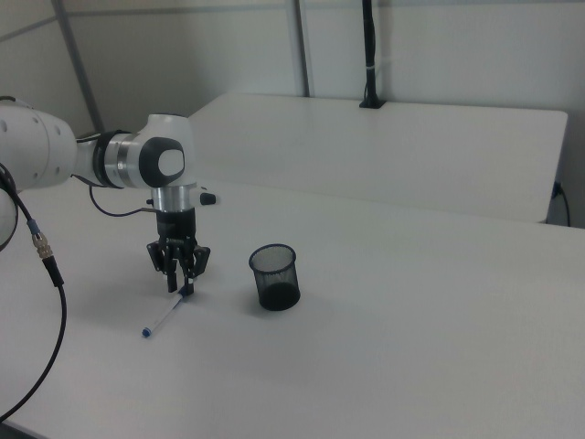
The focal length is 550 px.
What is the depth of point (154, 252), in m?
1.125
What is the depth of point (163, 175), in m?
0.960
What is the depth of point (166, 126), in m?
1.001
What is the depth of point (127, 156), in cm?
94.0
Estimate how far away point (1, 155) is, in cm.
66.7
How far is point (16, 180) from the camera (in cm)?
70.7
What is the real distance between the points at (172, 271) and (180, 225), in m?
0.120
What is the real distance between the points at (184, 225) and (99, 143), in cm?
21.7
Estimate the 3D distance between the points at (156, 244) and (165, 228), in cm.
7.8
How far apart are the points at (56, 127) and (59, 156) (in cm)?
4.0
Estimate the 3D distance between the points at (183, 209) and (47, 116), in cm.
36.3
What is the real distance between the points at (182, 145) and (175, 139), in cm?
2.2
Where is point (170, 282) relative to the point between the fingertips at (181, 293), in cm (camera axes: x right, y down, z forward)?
-2.1, -2.3, -0.6
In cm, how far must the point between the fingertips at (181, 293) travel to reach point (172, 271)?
4.9
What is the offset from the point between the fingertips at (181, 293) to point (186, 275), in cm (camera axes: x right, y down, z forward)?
1.7, -3.9, -3.3
